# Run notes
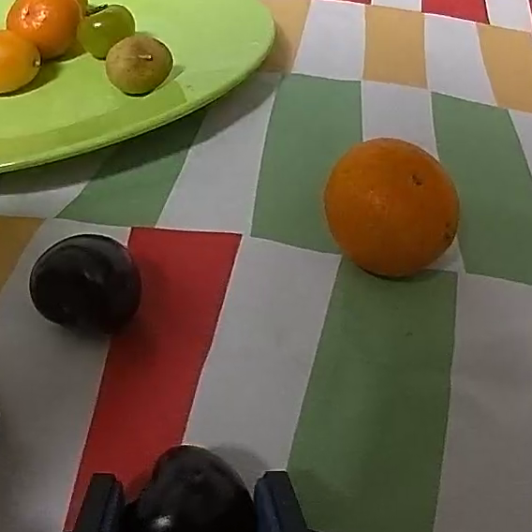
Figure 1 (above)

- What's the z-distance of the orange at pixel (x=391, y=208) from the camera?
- ~5.7 in.
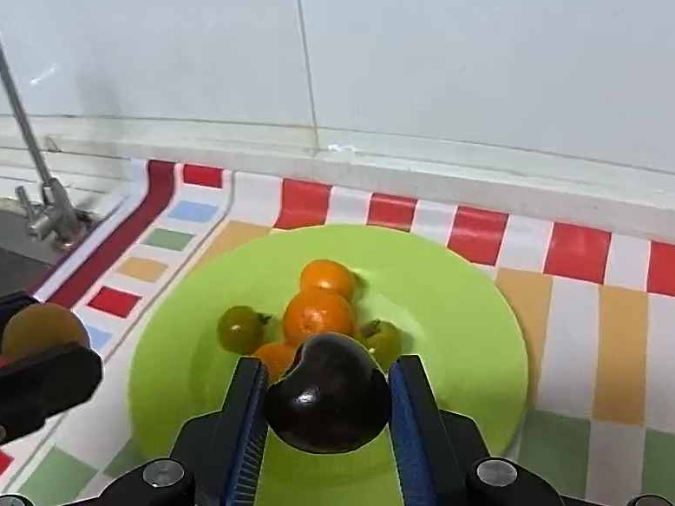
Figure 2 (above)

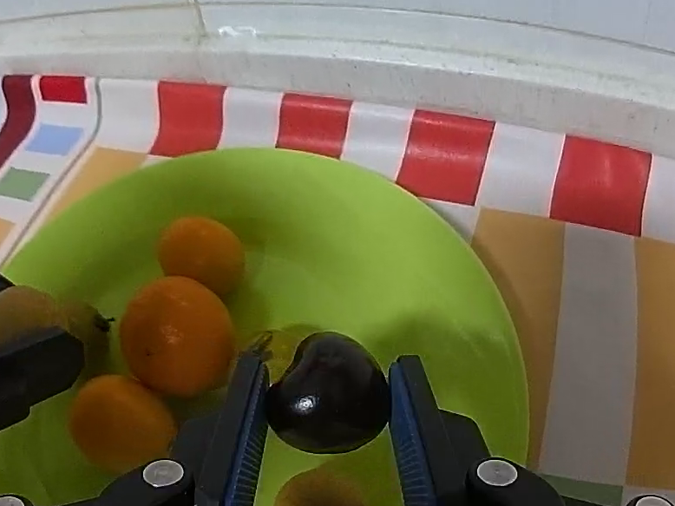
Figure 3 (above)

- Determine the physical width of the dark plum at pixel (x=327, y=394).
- ~1.0 in.
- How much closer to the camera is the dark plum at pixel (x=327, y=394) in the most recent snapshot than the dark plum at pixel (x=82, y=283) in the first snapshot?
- 1.5 in.
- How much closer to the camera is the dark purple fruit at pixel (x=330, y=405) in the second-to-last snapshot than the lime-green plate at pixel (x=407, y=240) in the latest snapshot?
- 3.3 in.
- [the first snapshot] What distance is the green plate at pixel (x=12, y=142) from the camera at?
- ~8.4 in.
